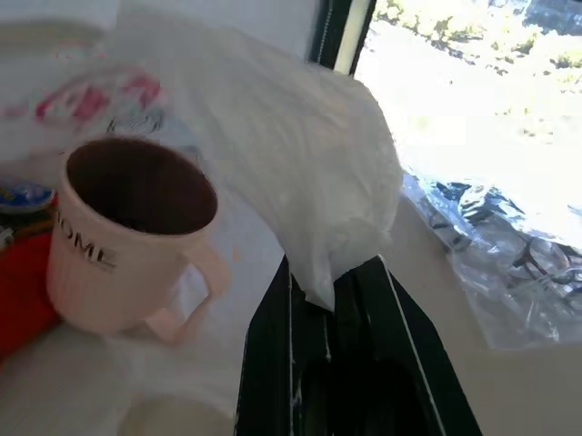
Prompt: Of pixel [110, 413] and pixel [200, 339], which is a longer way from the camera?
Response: pixel [200, 339]

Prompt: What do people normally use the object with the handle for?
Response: It is normally used for drinking hot drinks such as coffee or tea.

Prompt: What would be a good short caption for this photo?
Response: Gripper holding white plastic near a mug

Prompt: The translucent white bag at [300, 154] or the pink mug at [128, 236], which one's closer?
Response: translucent white bag

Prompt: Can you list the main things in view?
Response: Mug, white plastic, clear plastic, black gripper, red item

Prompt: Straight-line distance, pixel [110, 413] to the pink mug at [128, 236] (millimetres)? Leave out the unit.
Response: 103

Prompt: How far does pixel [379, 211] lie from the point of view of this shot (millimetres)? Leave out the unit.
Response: 77

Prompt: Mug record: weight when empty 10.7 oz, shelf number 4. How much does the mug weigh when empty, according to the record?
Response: The mug weighs 10.7 oz when empty.

